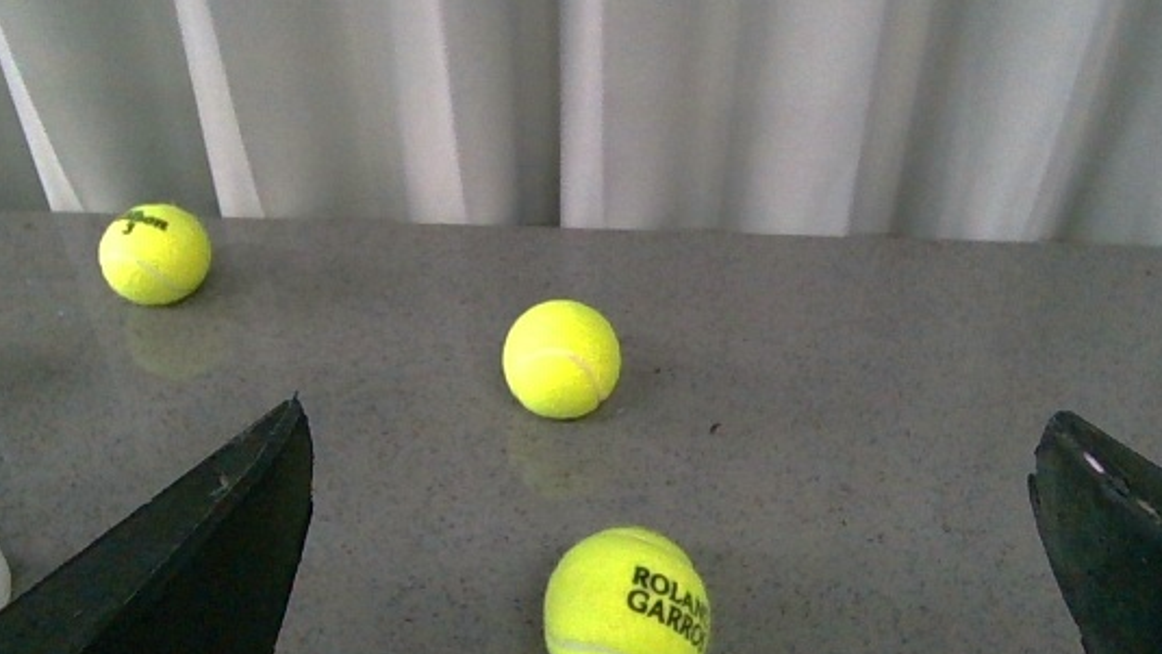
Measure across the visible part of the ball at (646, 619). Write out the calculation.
Actual span ≈ 6.6 cm
Edges: (544, 619), (711, 619)
Span in the image = 711 - 544 = 167 px
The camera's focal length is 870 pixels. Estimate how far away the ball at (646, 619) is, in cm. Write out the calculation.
Distance = focal length × actual span / span in the image = 870 × 6.6 / 167 = 34.4 cm
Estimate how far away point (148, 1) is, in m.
0.654
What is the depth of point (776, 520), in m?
0.443
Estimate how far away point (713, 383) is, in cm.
53.8
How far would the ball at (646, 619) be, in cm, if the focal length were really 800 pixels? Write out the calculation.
Distance = focal length × actual span / span in the image = 800 × 6.6 / 167 = 31.6 cm
